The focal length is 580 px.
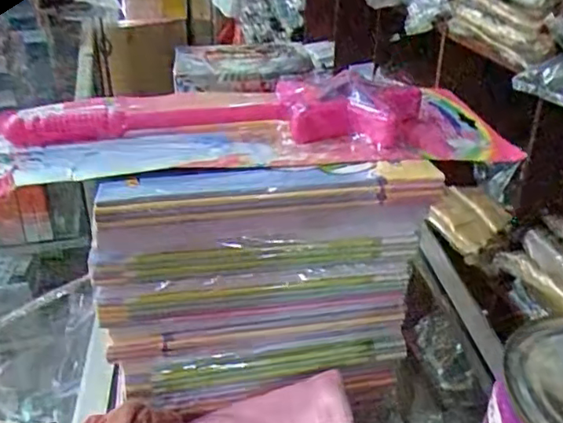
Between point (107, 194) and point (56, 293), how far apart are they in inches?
13.49

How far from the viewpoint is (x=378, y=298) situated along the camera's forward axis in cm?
41.0

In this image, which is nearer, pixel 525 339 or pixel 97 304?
pixel 525 339

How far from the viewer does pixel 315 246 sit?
1.238 feet

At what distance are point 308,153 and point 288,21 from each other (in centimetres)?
112.1

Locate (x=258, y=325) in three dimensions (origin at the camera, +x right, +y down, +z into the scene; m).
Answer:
(-0.016, 0.079, 0.404)

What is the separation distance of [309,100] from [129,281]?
17.0cm

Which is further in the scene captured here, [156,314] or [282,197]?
[156,314]

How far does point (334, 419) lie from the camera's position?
0.381m

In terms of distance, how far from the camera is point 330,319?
41.3cm

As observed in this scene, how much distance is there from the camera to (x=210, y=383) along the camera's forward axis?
430 millimetres

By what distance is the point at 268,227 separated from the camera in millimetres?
358

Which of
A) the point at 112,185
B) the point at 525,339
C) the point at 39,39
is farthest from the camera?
the point at 39,39

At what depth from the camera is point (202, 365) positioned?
0.417 m

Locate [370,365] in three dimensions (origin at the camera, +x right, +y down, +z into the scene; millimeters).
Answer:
(68, 118, 446)

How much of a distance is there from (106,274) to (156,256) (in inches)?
1.34

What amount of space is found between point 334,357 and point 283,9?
1.097 metres

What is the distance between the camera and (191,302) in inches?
15.17

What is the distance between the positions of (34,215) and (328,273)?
0.695 m

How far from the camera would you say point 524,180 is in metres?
0.878

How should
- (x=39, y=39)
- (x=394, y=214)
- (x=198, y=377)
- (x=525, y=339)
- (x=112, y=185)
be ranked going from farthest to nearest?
(x=39, y=39) > (x=198, y=377) > (x=394, y=214) > (x=112, y=185) > (x=525, y=339)

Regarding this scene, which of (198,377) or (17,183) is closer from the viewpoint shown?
(17,183)

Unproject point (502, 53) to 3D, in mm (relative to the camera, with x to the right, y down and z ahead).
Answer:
(306, -220, 809)
